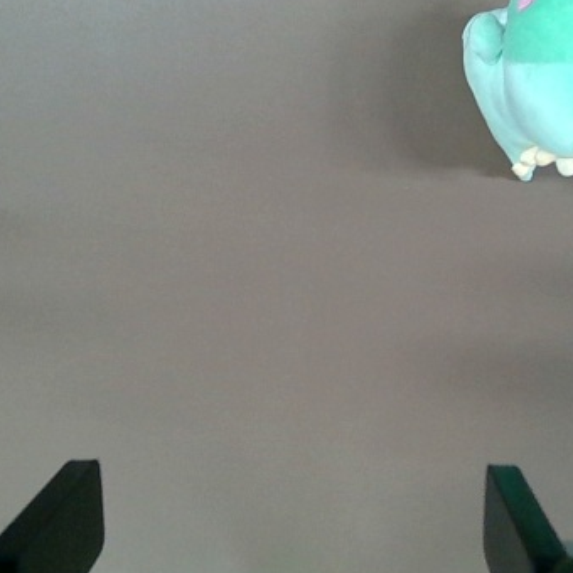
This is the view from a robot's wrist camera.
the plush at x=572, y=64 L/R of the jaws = right
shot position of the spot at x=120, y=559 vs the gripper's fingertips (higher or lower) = lower
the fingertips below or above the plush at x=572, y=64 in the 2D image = below
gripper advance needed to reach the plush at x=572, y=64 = 21.3 cm
